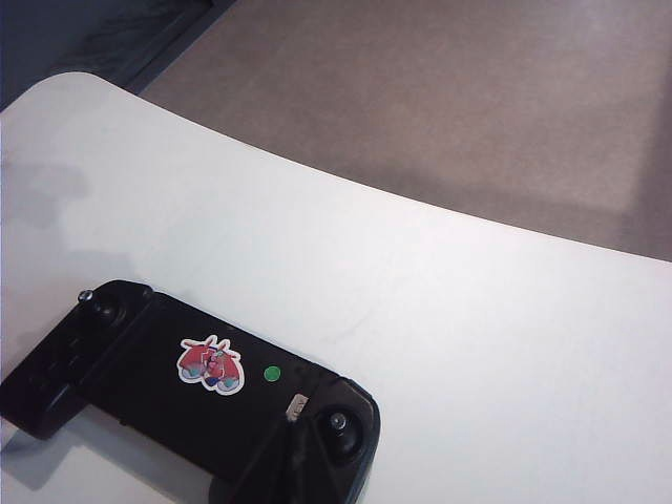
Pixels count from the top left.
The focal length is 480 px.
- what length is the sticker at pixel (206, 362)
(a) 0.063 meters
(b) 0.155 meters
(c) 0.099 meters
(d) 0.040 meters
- (d)
